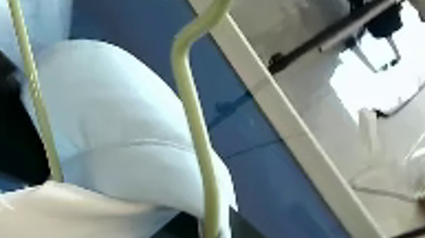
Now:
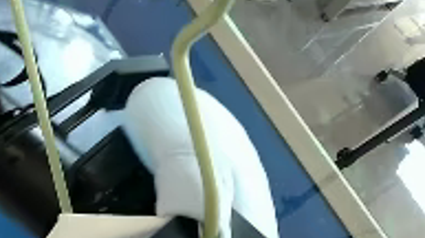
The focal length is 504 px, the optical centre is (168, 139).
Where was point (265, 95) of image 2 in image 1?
[199, 1]
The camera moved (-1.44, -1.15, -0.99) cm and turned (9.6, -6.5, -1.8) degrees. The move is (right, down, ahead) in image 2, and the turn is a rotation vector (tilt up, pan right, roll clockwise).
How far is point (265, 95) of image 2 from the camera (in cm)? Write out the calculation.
Same point in image 1: (199, 1)
Lens distortion: small
With the camera's turn undone = (199, 1) rotated by (-9.6, 6.5, 1.8) degrees = (258, 89)
Parallax in x = 258 - 265 = -7 px, too small to triangulate
Depth: about 94.2 cm
